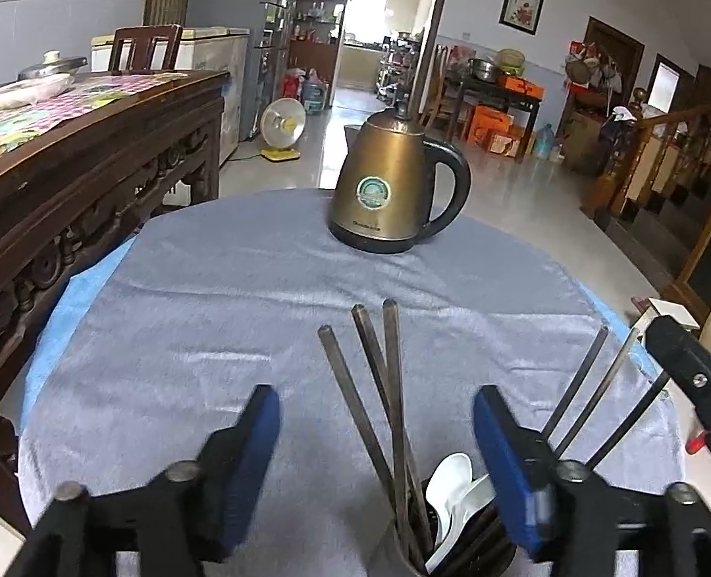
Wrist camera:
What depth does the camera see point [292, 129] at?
approx. 2.508 m
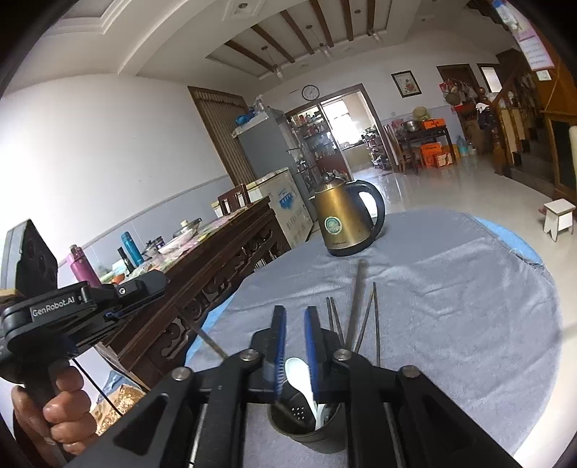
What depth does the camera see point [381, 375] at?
approx. 0.068 m
